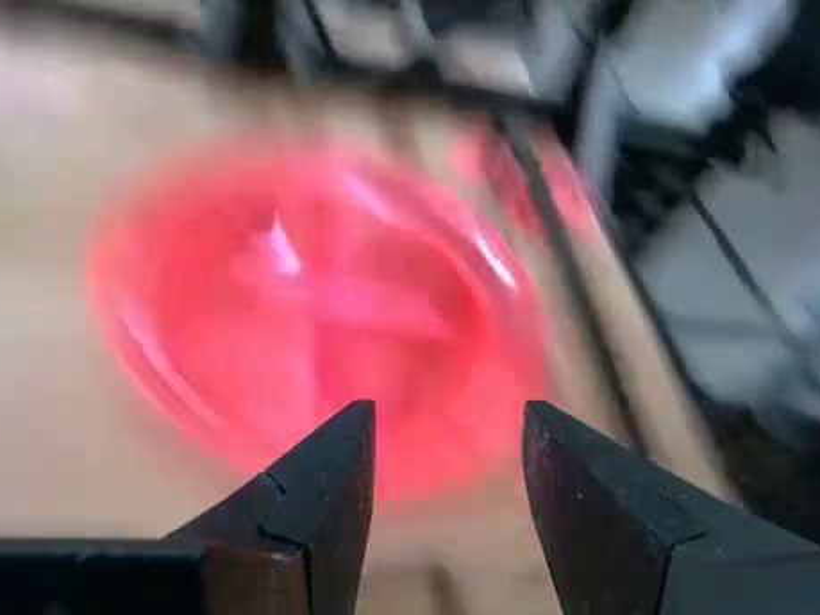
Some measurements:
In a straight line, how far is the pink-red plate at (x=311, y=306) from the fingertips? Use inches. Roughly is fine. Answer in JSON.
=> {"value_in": 5}
